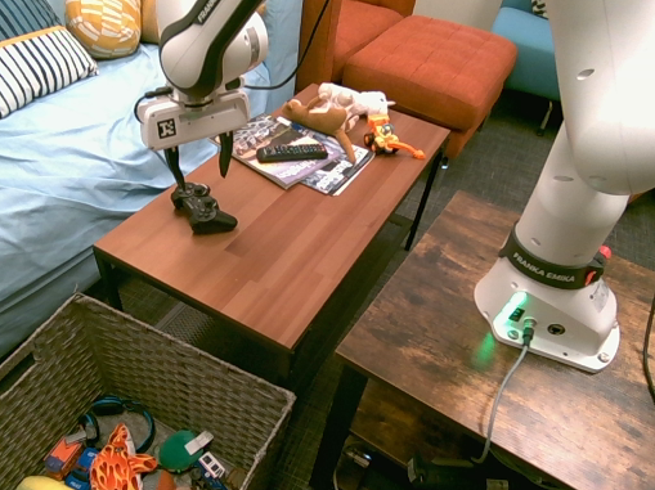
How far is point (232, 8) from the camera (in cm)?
61.5
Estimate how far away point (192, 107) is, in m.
0.845
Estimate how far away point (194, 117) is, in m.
0.872
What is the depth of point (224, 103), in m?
0.887
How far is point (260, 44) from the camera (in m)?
0.747
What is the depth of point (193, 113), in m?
0.866
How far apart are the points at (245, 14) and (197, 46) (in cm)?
7.9
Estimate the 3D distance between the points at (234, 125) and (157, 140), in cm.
14.7
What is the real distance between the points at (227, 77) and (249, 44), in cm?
6.3
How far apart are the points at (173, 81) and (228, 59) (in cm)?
8.3
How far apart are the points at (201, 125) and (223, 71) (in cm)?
20.4
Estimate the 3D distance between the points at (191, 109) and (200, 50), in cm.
19.7
